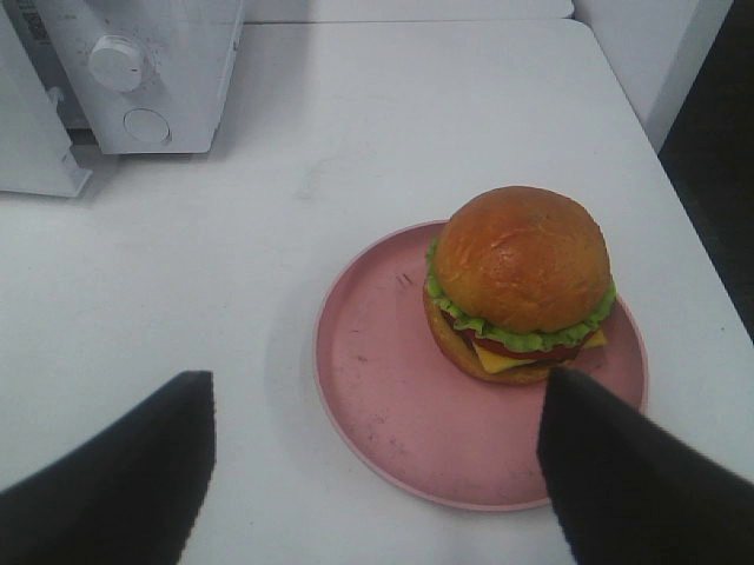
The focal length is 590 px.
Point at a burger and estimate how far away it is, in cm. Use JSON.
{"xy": [521, 283], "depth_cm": 32.6}
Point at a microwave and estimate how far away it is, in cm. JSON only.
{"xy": [131, 70], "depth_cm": 43.2}
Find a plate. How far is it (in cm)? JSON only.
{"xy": [377, 389], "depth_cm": 38.1}
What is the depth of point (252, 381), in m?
0.391
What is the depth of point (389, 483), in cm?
33.2
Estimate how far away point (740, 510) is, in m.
0.071
